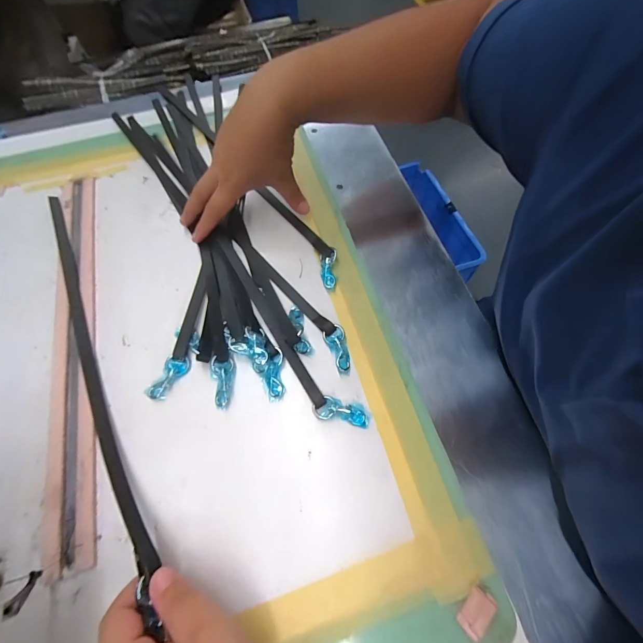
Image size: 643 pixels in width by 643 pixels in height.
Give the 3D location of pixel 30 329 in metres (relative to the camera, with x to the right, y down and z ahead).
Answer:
(-0.322, 0.009, 0.371)

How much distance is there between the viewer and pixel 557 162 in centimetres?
24.0

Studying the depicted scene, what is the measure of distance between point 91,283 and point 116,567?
297 mm

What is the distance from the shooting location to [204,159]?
49.0 cm

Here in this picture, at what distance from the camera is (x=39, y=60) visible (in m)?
1.235

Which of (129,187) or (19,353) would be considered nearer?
(19,353)

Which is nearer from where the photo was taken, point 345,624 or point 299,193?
point 345,624

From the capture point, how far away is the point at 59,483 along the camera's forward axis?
309 millimetres

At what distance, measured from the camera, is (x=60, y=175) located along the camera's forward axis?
0.481 meters

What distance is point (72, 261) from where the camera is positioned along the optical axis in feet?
1.357

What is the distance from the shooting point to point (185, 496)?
0.966ft

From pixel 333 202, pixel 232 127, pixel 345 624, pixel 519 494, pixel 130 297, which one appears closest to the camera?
pixel 345 624

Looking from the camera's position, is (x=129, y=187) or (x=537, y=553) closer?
(x=537, y=553)

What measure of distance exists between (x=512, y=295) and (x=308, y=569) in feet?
0.970

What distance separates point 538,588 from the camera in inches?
10.14

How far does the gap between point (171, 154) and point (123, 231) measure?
142 mm

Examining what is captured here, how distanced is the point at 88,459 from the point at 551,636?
0.409 metres

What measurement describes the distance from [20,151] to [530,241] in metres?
0.704

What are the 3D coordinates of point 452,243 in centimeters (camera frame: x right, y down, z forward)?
(45.1, -27.0, 112.7)

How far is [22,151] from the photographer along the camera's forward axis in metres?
0.511

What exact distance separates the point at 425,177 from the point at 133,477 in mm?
1201

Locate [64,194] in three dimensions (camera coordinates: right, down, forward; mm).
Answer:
(-351, -175, 458)

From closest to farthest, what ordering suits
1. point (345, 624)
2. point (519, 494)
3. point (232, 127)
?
point (345, 624), point (519, 494), point (232, 127)
